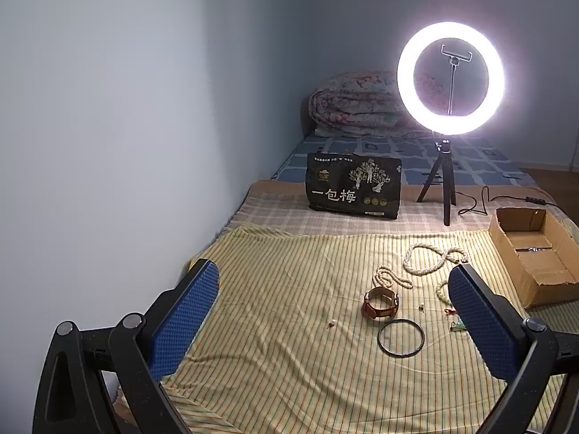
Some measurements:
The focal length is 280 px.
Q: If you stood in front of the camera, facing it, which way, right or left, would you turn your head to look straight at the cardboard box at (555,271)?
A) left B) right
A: A
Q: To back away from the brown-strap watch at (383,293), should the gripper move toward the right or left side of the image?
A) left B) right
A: A
